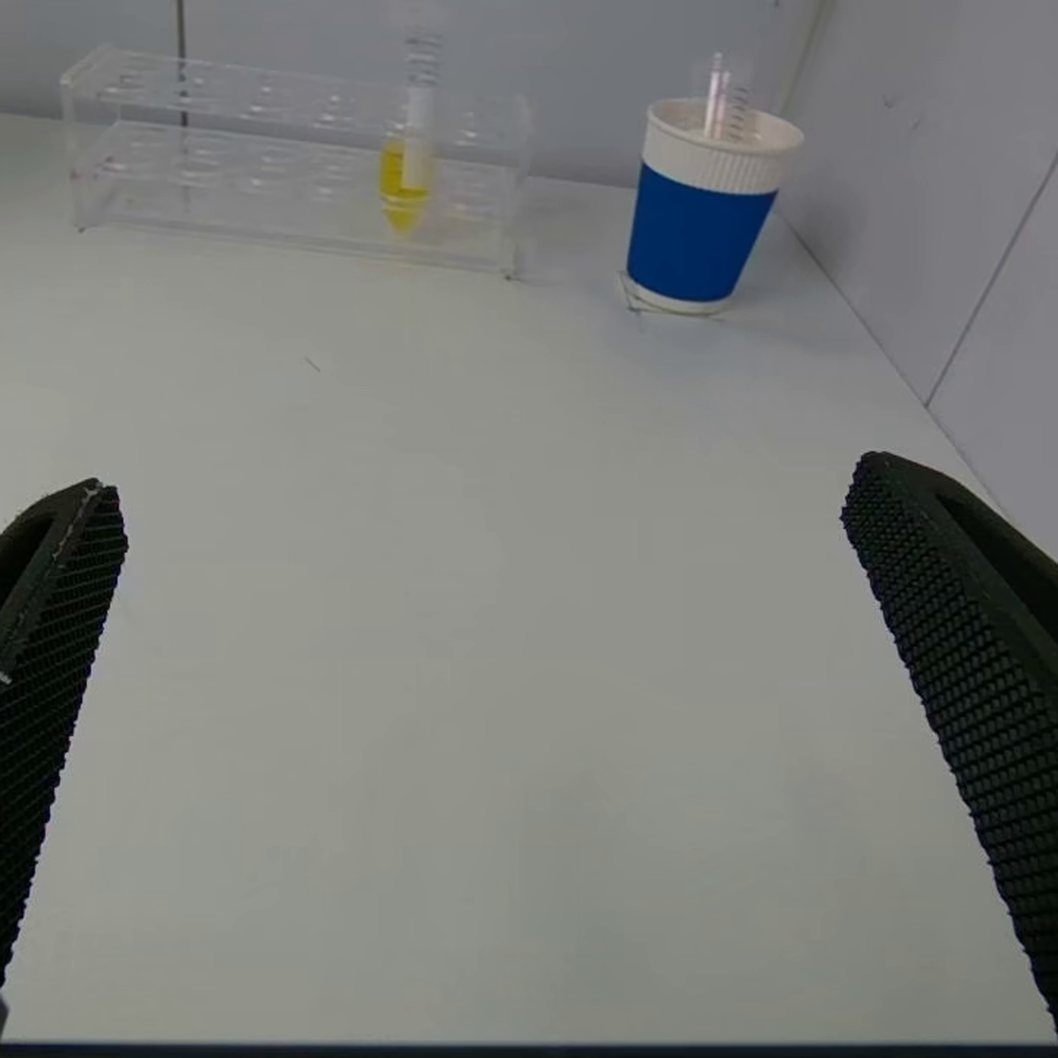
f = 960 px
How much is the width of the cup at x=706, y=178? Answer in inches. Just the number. 2.5
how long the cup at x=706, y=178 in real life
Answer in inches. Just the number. 3.5
